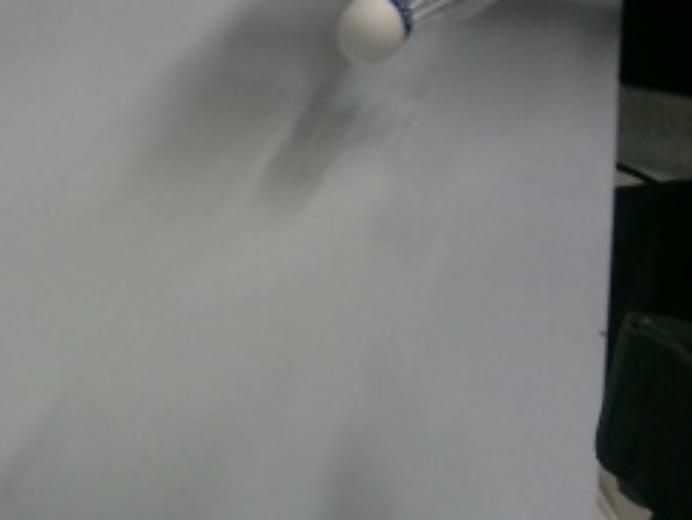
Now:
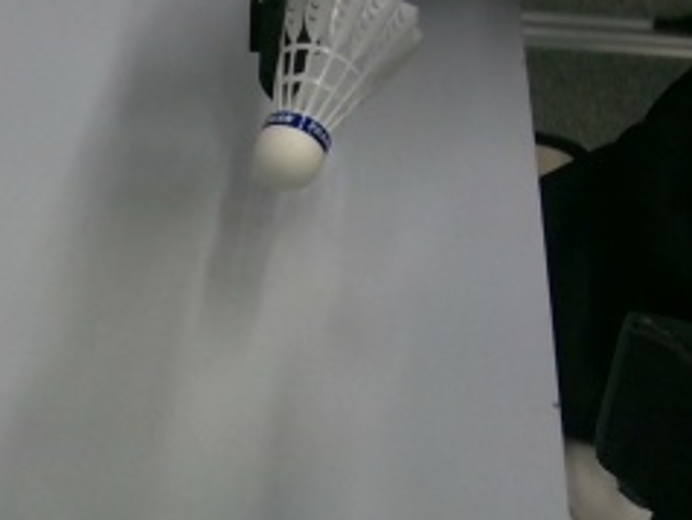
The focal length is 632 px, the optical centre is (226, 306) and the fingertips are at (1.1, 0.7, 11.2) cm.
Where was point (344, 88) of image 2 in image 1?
out of view
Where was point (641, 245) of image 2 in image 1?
out of view
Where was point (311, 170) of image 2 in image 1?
[391, 44]
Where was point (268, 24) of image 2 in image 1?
out of view
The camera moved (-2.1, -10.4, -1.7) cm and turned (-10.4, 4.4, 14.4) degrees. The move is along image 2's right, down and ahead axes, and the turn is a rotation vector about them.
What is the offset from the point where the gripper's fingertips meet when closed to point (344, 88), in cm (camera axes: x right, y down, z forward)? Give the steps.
Match in image 1: out of view, so can't triangulate
Depth: about 23.3 cm
Right of the camera = (x - centre x) * depth / focal length = (344 - 226) * 23.3 / 632 = 4.4 cm
Down from the camera = (y - centre y) * depth / focal length = (88 - 306) * 23.3 / 632 = -8.0 cm
Offset = (right, down, depth) - fingertips = (4.4, -8.0, 23.3) - (1.1, 0.7, 11.2) = (3.3, -8.7, 12.1) cm
Between the fingers? no
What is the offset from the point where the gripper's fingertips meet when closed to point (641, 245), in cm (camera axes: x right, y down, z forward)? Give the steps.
Match in image 1: out of view, so can't triangulate
Depth: about 28.0 cm
Right of the camera: about 18.6 cm
Down from the camera: about -2.8 cm
Offset = (right, down, depth) - fingertips = (18.6, -2.8, 28.0) - (1.1, 0.7, 11.2) = (17.5, -3.5, 16.8) cm
Between the fingers? no
